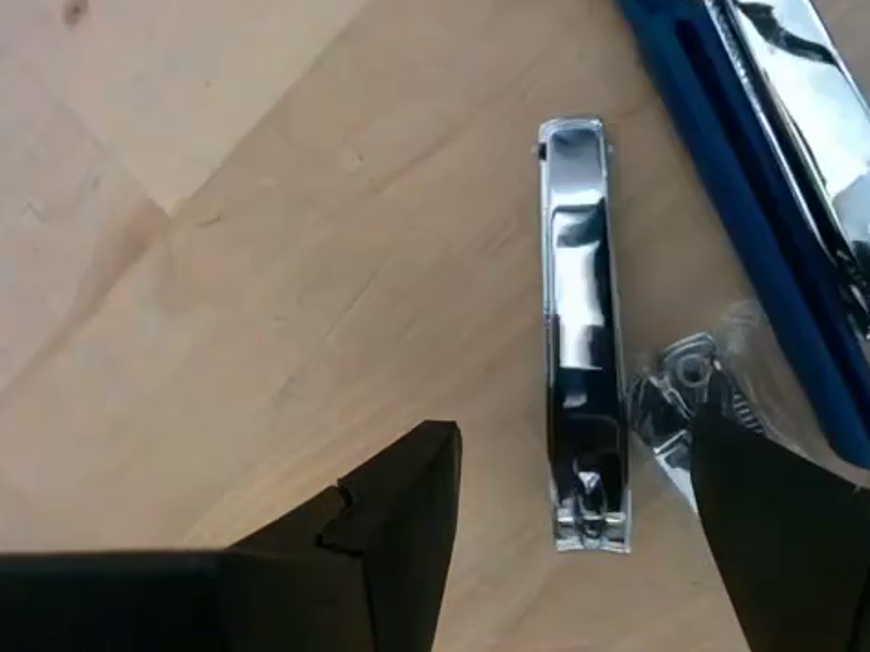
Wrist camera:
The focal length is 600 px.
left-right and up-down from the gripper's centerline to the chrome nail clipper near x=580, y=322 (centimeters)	0.1 right, 2.1 up
